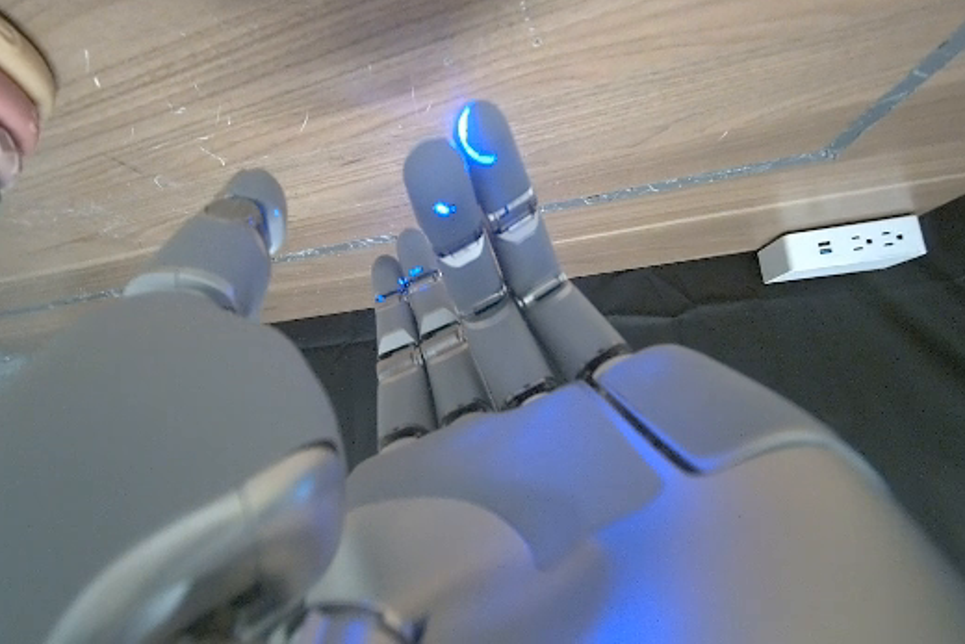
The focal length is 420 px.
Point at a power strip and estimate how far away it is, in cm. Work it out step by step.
Pixel: (865, 245)
Edge pixels: (838, 227), (844, 273)
Apparent size = √((844 − 838)² + (273 − 227)²) = 46 px
Real size ≈ 5.2 cm
Distance = focal length × real size / apparent size = 420 × 5.2 / 46 = 47.5 cm
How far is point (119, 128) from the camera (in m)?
0.23
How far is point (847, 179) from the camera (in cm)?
37.5
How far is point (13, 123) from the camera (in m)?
0.17
